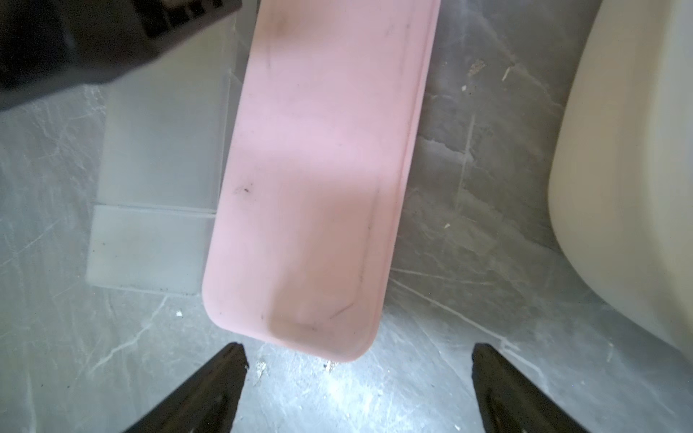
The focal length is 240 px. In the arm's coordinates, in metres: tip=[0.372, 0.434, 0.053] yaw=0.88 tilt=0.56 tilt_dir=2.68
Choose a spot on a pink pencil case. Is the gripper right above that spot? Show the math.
Pink pencil case: at (318, 168)
Where the gripper would land: (358, 339)
Gap right in the image ≈ -0.019 m
Gap up in the image ≈ 0.074 m
Image right, in the arm's axes = (cos(yaw), sin(yaw)) = (cos(0.88), sin(0.88)) = (0.637, 0.771)
Image up, in the arm's axes = (-sin(yaw), cos(yaw)) = (-0.771, 0.637)
Move = gap right * image right + gap up * image up = -0.019 * (0.637, 0.771) + 0.074 * (-0.771, 0.637) = (-0.069, 0.032) m
Target = tip + move = (0.372, 0.434) + (-0.069, 0.032) = (0.303, 0.466) m
Length of the move = sqrt((-0.069)^2 + 0.032^2) = 0.076 m
Lined up (within 0.02 m)? 0.076 >= 0.02, so no
